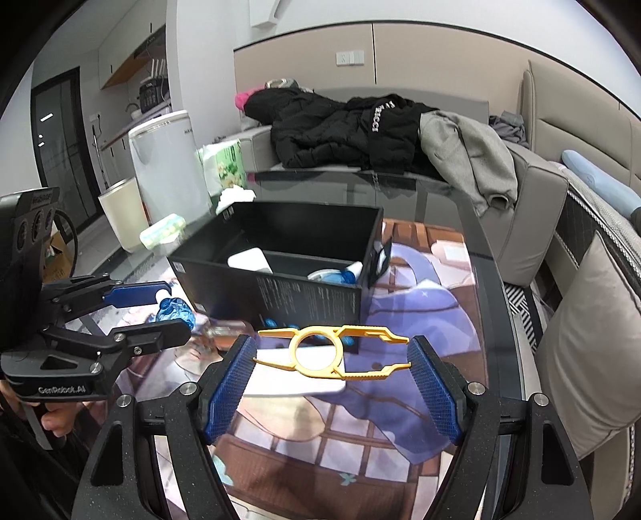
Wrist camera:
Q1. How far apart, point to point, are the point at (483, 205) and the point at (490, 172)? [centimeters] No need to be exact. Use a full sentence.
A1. The distance from the point at (483, 205) to the point at (490, 172) is 12 cm.

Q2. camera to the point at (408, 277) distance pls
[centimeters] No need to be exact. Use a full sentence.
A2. Along the camera's viewing axis, the point at (408, 277) is 26 cm out.

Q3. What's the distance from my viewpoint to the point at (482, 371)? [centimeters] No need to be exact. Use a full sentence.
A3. The range from the camera to the point at (482, 371) is 17 cm.

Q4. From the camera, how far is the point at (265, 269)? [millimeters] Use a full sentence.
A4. From where the picture was taken, the point at (265, 269) is about 239 mm away.

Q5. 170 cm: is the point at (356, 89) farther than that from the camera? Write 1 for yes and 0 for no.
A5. 0

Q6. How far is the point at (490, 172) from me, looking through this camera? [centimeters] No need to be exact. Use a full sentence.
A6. The distance from the camera to the point at (490, 172) is 64 cm.

